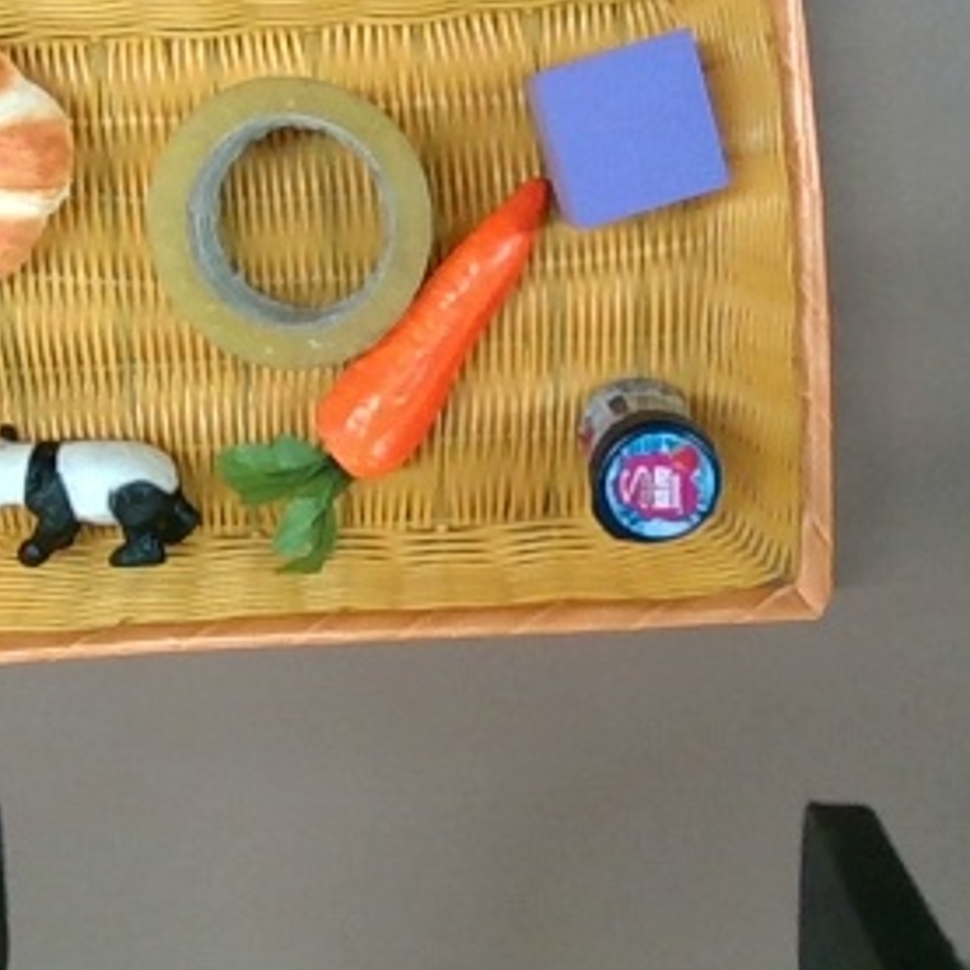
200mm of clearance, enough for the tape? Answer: yes
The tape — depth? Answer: 529mm
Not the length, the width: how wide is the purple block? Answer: 64mm
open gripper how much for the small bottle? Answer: 47mm
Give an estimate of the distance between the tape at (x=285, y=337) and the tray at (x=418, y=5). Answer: 145mm
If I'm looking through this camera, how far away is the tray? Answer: 548mm
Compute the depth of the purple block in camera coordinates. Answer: 506mm
